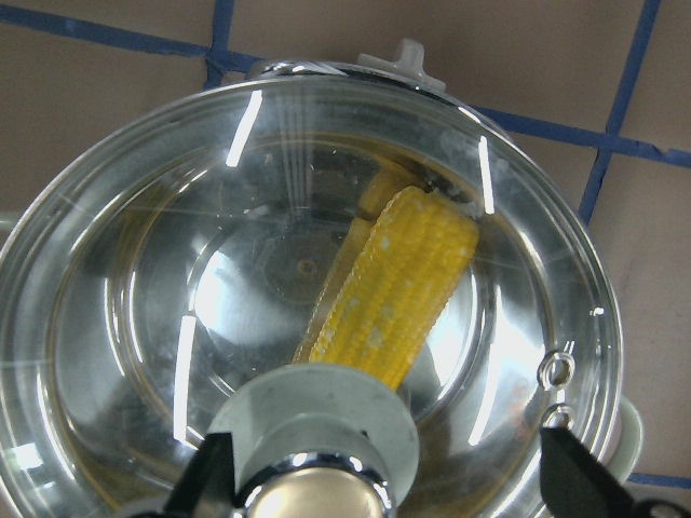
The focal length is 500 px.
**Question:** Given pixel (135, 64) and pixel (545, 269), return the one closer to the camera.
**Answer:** Closer: pixel (545, 269)

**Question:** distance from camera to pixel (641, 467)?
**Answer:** Roughly 38.2 cm.

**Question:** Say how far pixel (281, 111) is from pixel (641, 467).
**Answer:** About 38.6 cm, straight-line.

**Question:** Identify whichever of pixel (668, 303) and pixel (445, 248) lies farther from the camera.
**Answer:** That's pixel (668, 303).

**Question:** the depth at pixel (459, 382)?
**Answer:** I'd estimate 27.9 cm.

